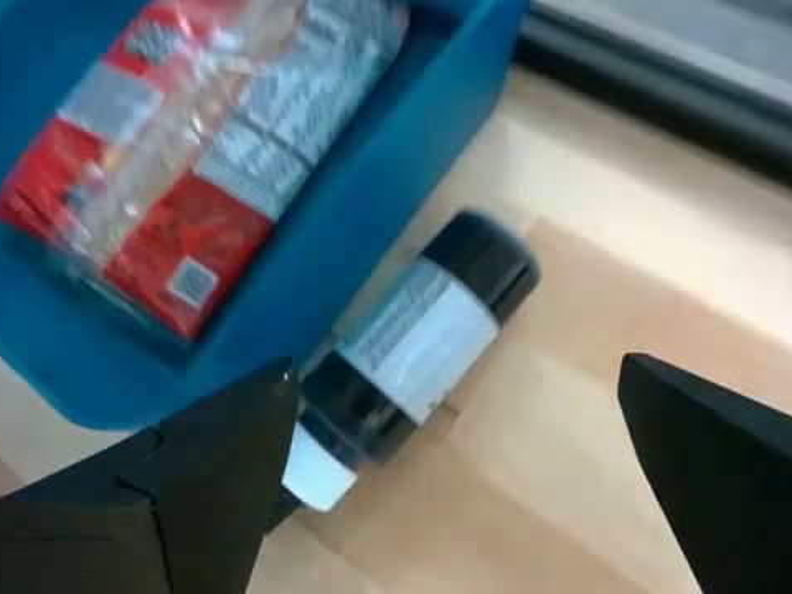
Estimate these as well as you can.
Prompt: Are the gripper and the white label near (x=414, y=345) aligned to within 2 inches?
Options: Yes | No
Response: Yes

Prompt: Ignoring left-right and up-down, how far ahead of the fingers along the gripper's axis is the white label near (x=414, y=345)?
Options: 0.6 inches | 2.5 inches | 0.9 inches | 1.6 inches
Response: 1.6 inches

